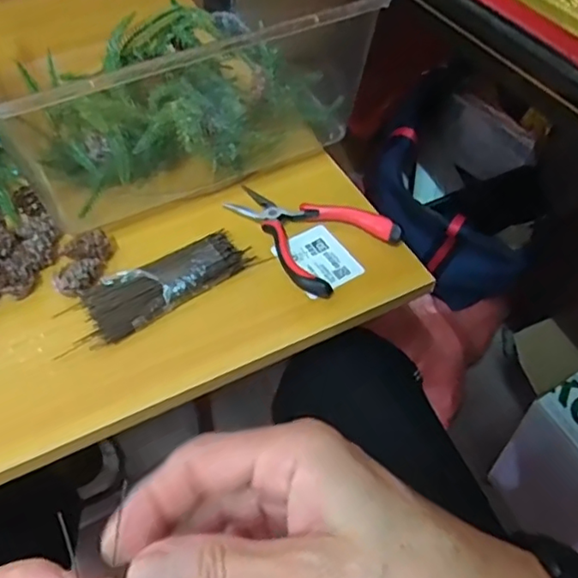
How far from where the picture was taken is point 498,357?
1012 millimetres

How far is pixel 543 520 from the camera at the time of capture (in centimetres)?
75.8

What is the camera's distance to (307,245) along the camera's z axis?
18.51 inches

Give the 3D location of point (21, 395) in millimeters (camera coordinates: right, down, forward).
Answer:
(-174, 69, 390)

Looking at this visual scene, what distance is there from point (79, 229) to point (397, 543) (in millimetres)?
376

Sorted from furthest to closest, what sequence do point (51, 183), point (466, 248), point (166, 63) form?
1. point (466, 248)
2. point (51, 183)
3. point (166, 63)

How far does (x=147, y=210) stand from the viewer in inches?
19.37

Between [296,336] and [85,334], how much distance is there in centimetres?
14.8

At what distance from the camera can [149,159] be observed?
0.505m

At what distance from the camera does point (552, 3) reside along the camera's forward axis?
323 mm

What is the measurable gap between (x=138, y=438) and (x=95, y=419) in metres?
0.523

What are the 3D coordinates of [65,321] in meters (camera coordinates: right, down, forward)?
(-0.157, 0.023, 0.423)

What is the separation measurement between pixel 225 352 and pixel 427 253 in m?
0.373

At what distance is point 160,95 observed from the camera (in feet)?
1.590

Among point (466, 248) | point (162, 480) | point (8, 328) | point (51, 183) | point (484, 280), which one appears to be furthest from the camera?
point (484, 280)

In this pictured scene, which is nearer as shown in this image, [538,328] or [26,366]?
[26,366]

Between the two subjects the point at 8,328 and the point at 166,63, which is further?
the point at 8,328

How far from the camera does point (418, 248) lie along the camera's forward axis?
738 mm

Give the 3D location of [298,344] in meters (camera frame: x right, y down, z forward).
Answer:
(0.007, 0.041, 0.442)

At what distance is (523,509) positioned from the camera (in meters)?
0.788

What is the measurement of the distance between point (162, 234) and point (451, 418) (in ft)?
1.767

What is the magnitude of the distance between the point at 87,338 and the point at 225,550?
0.252m
